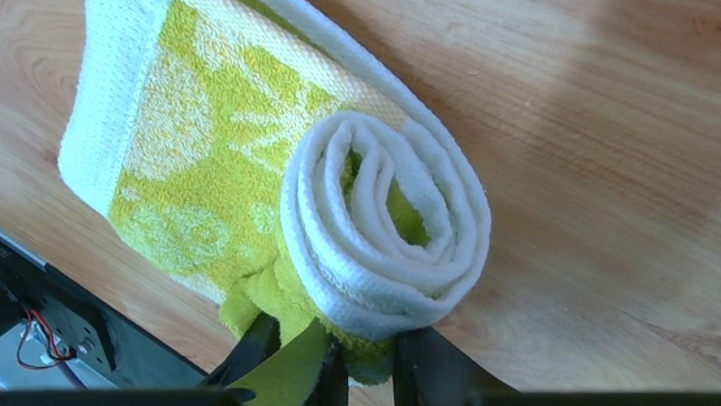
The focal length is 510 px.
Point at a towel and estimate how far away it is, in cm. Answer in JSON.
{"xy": [241, 140], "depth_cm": 13.4}
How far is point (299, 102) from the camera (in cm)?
11.9
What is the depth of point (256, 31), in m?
0.11
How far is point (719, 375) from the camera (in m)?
0.12
